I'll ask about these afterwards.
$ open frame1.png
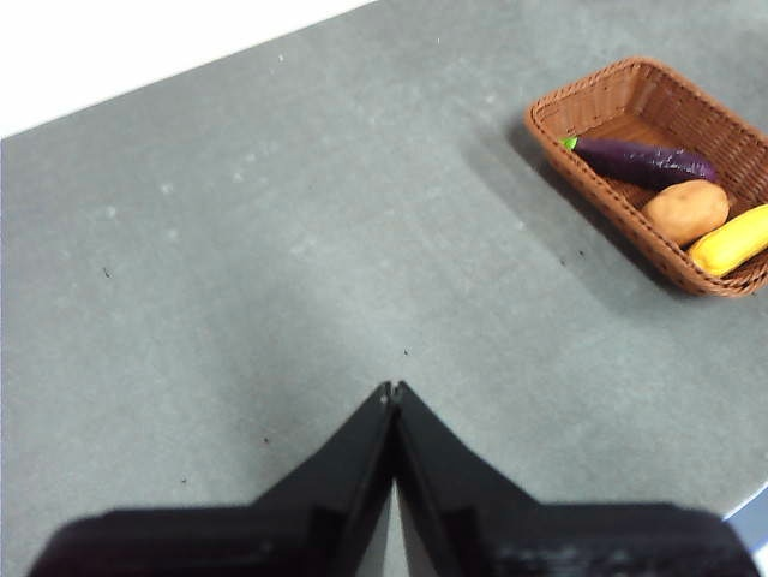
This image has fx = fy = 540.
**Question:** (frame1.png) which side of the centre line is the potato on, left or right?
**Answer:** right

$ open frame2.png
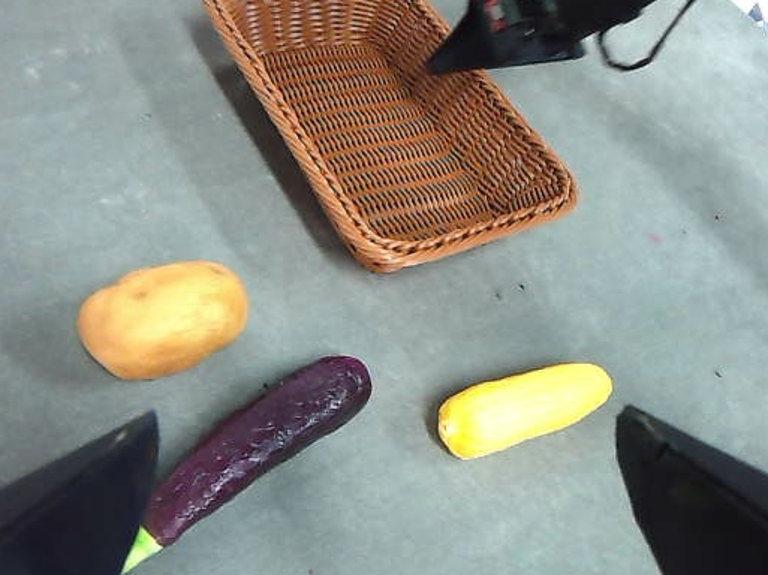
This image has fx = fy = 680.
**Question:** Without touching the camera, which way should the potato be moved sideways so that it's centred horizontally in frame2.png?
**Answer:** right

